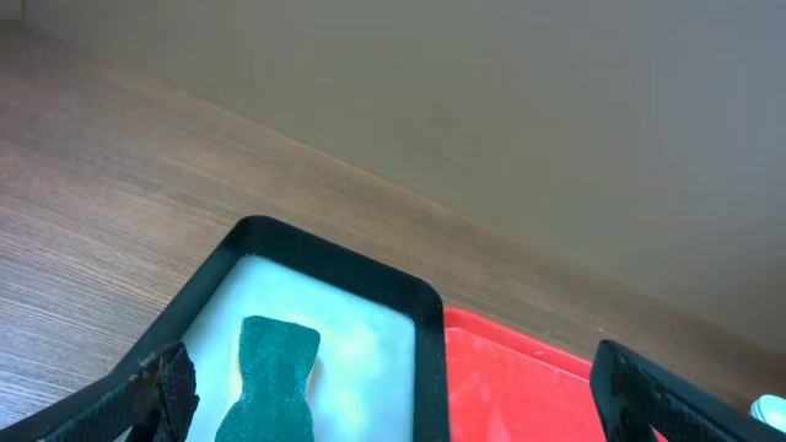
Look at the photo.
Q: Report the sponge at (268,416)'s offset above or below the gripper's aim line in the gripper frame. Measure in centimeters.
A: down 12.0 cm
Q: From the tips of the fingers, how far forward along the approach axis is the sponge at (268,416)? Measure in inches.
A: about 3.1 in
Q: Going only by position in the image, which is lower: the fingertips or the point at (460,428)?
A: the point at (460,428)
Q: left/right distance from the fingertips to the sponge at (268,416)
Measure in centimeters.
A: left 6.8 cm
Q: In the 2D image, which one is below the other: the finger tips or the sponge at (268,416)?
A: the sponge at (268,416)
